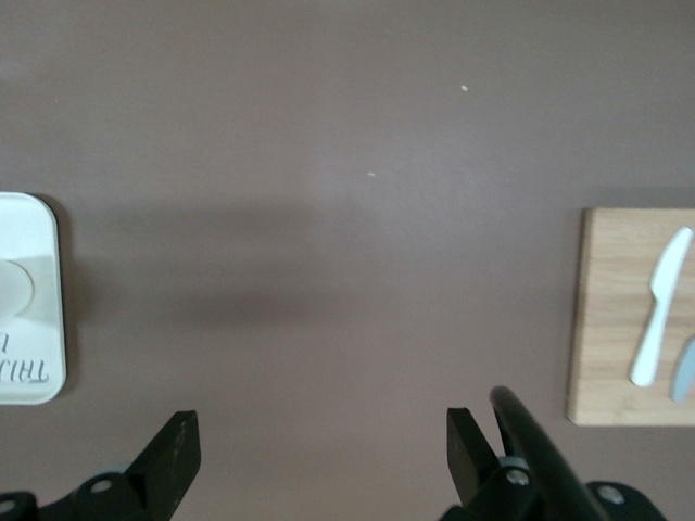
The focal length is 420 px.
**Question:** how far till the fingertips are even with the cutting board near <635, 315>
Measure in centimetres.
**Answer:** 27.4 centimetres

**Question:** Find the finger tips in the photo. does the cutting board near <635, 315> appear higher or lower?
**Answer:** higher

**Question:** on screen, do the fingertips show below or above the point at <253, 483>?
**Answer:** above

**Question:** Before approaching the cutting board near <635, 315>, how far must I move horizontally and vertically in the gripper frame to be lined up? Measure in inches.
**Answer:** 12.5 inches to the right / 1.1 inches down

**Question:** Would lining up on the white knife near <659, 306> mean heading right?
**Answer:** yes

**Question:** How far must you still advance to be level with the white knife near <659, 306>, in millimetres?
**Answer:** 271 millimetres

